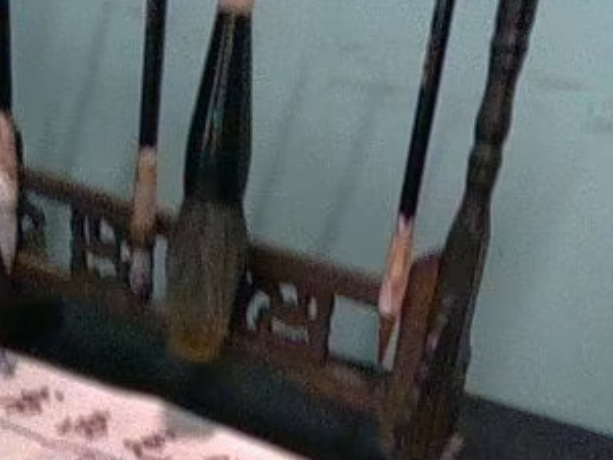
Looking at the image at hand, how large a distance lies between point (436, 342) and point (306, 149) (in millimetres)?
198

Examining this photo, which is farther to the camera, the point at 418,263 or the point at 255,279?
the point at 255,279

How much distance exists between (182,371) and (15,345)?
92mm

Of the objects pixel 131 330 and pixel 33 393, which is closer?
pixel 33 393

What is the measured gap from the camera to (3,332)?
44.1cm

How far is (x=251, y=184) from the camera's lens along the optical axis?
480mm

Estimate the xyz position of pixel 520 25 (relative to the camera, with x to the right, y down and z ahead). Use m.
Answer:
(0.071, -0.067, 0.265)

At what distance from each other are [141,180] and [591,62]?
0.724ft

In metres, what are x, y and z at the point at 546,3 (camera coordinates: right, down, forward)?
(0.117, -0.111, 0.392)

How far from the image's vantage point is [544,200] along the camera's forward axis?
411mm

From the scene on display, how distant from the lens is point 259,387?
425 millimetres

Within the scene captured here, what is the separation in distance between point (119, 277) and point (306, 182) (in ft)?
0.426

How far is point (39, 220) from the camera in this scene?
44.3 centimetres

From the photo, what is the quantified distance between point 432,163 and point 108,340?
20.6 cm

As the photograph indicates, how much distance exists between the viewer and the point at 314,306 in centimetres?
34.1

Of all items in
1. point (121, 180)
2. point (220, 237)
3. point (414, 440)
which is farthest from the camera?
point (121, 180)

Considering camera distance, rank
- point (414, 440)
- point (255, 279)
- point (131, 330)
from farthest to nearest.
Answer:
1. point (131, 330)
2. point (255, 279)
3. point (414, 440)

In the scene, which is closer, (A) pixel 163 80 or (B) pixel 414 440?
(B) pixel 414 440

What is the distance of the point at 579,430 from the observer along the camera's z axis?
1.375 feet

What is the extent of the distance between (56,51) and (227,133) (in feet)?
0.841

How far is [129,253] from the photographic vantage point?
37.9 cm

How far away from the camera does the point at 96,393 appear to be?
40.8 cm

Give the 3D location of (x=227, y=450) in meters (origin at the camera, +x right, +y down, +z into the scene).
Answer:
(-0.036, 0.102, 0.368)
